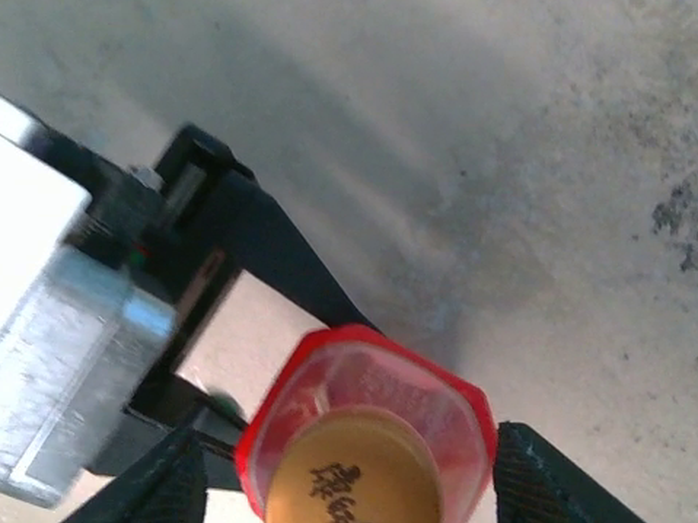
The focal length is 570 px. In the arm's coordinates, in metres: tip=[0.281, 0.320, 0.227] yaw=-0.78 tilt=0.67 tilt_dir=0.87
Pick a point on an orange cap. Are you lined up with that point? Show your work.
Orange cap: pixel (353, 509)
Going straight down, the gripper lands at: (350, 454)
Offset right in the image ≈ 0.001 m
Offset up in the image ≈ -0.008 m
Image right, in the arm's axes = (cos(yaw), sin(yaw)) = (cos(-0.78), sin(-0.78)) = (0.711, -0.703)
Image up, in the arm's axes = (-sin(yaw), cos(yaw)) = (0.703, 0.711)
Move = offset right × image right + offset up × image up = 0.001 × (0.711, -0.703) + (-0.008) × (0.703, 0.711) = (-0.005, -0.006) m
Target = tip + move = (0.281, 0.320) + (-0.005, -0.006) = (0.276, 0.314) m
Length of the move = √((-0.005)² + (-0.006)²) = 0.008 m
Lined up (within 0.02 m)? 0.008 < 0.02, so yes
